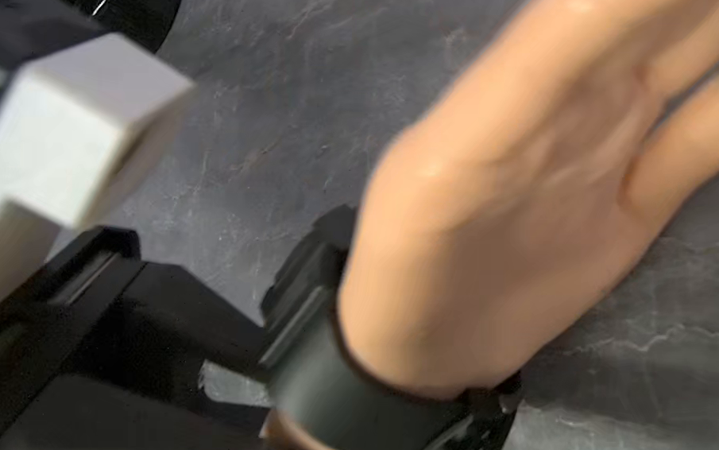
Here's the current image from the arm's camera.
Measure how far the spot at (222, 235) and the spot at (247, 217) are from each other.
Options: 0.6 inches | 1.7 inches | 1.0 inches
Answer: 1.0 inches
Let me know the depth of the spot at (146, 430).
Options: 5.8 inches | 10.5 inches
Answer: 5.8 inches
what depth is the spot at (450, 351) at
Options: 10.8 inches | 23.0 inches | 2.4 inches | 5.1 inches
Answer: 5.1 inches
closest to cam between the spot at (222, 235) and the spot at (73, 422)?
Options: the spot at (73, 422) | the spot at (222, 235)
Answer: the spot at (73, 422)
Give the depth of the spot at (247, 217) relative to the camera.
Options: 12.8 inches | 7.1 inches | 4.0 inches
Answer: 12.8 inches
